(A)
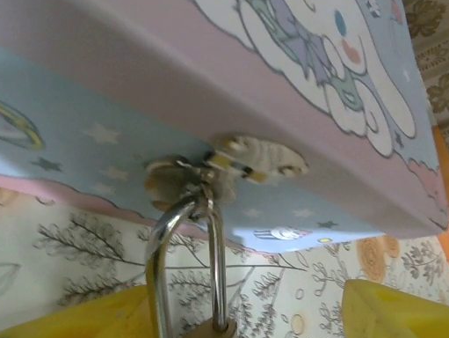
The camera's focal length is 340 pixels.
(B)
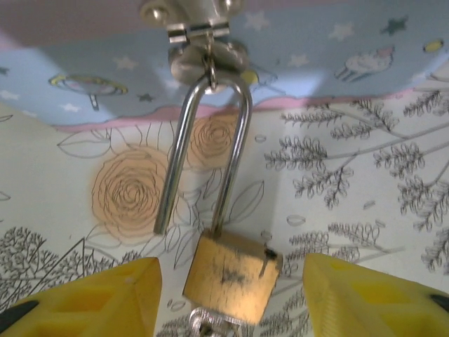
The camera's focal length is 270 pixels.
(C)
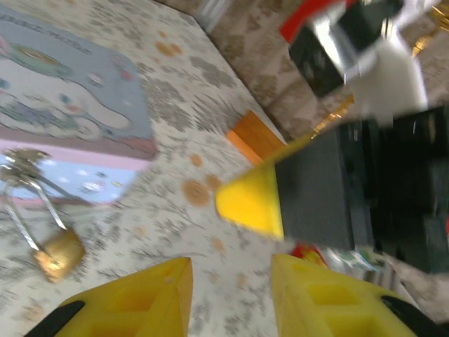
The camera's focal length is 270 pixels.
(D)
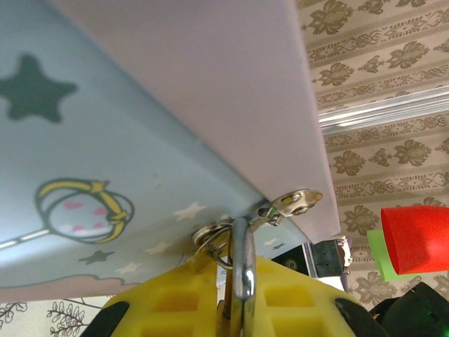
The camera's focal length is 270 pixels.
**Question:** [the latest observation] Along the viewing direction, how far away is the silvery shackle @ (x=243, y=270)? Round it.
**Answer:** The depth is 6 cm.

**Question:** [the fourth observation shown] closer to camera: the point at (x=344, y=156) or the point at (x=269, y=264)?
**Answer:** The point at (x=269, y=264) is in front.

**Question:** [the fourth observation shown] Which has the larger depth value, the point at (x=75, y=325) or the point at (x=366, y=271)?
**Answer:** The point at (x=366, y=271), it's more distant.

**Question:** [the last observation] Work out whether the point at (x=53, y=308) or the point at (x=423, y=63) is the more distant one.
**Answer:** The point at (x=423, y=63) is more distant.

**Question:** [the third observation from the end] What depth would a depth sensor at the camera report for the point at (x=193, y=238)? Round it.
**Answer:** Approximately 11 cm.

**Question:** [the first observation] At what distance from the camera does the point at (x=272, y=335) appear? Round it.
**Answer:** The point at (x=272, y=335) sits about 14 cm away.

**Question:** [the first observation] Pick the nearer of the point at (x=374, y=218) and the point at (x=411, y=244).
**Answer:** Going with the point at (x=374, y=218).

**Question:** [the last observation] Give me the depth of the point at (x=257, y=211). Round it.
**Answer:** About 8 cm.

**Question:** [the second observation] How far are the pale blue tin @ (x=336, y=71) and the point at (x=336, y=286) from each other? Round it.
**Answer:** The distance is about 7 cm.

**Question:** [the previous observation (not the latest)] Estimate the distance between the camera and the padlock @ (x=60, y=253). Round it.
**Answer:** Maybe 18 cm.

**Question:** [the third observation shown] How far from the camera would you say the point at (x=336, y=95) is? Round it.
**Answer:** It's about 60 cm away.

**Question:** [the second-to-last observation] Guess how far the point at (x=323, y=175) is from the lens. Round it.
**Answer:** That's 12 cm.

